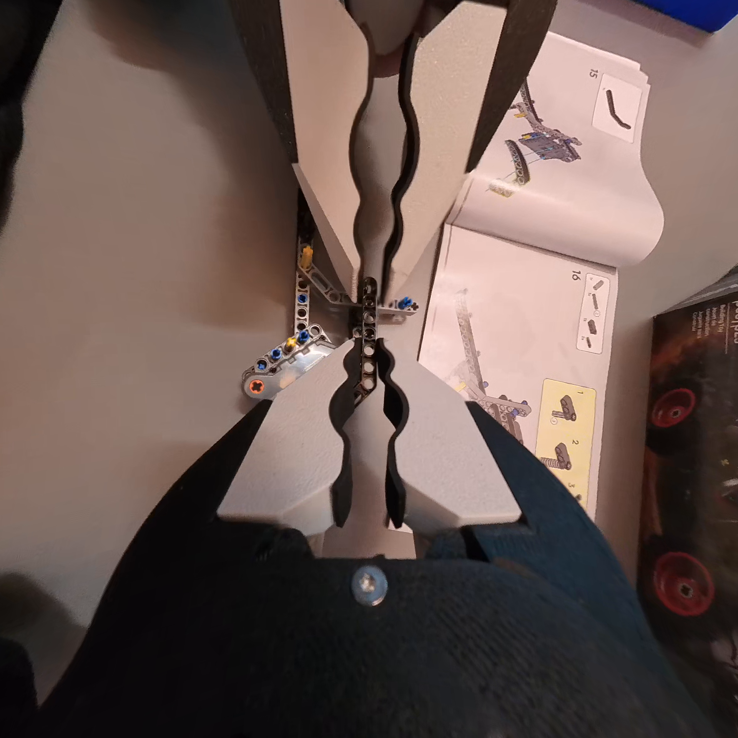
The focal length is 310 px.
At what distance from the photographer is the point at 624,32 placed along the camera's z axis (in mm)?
250

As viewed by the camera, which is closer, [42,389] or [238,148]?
[42,389]

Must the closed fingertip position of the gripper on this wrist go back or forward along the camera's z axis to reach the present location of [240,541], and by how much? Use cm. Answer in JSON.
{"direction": "back", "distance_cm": 9.3}

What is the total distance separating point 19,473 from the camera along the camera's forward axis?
165mm

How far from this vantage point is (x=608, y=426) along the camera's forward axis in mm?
203

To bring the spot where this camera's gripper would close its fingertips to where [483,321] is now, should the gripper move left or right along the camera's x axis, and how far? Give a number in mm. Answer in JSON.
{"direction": "right", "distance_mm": 75}

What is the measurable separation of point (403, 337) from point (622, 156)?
0.211 m

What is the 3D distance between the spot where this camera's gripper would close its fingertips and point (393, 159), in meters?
0.144

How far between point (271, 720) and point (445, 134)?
0.146 metres

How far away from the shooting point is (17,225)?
0.181 metres

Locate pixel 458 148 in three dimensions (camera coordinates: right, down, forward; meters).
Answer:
(0.032, -0.078, 0.109)

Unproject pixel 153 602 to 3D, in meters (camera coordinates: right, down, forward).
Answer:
(-0.035, 0.038, 0.051)

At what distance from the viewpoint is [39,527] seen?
16.2 cm

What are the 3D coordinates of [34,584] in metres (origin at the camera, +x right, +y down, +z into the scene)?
(-0.172, 0.111, 0.159)

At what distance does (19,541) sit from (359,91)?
25.9 centimetres

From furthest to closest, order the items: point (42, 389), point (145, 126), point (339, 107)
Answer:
point (145, 126), point (42, 389), point (339, 107)

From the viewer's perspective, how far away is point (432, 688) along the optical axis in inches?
1.57

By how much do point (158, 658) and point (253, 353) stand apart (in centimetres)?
15.7

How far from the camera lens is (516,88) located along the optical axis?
0.328 feet

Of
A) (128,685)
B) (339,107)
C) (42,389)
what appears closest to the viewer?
(128,685)

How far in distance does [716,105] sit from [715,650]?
0.378 metres

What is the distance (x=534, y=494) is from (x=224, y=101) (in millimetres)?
280

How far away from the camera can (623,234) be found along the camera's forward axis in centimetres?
19.4

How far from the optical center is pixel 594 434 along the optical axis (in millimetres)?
200

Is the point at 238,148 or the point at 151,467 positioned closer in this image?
the point at 151,467

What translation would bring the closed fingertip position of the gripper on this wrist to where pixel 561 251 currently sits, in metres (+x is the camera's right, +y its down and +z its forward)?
(0.130, -0.065, 0.056)

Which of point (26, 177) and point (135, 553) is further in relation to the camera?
point (26, 177)
